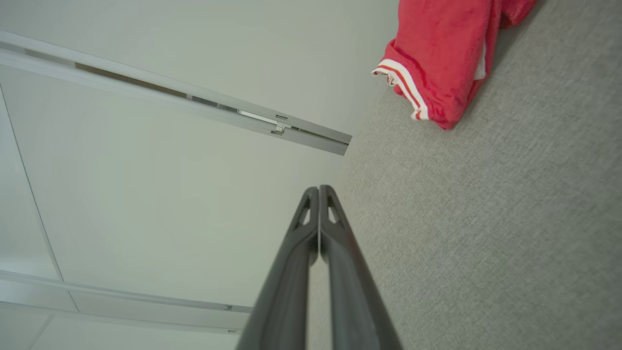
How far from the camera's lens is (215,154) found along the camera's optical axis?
787 millimetres

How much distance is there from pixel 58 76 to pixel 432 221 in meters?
0.97

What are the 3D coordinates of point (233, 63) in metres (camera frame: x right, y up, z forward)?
(-0.213, 0.304, 0.648)

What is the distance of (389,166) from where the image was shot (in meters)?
0.28

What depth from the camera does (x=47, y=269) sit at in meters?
1.02

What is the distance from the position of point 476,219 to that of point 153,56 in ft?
2.60

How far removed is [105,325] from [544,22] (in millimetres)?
1854

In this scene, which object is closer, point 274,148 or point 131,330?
point 274,148

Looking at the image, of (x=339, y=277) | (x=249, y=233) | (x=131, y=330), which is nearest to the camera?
(x=339, y=277)

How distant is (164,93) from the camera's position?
67.4cm

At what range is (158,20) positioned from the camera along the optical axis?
1.919 feet

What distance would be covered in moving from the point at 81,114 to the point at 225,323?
1.14m

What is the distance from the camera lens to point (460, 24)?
171 millimetres

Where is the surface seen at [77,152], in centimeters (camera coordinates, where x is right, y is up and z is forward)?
(-76.6, 7.2, 75.3)

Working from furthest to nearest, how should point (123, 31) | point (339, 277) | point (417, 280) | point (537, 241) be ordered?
point (123, 31)
point (417, 280)
point (537, 241)
point (339, 277)

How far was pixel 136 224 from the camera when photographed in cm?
92.4

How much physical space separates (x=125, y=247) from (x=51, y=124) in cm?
54.3

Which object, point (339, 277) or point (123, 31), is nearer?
point (339, 277)

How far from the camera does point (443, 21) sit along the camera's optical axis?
0.607 ft

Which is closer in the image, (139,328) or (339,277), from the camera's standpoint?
(339,277)

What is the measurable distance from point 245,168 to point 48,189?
2.409ft

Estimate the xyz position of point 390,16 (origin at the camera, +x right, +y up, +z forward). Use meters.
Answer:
(0.207, 0.407, 0.603)

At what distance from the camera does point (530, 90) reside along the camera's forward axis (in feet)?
0.49
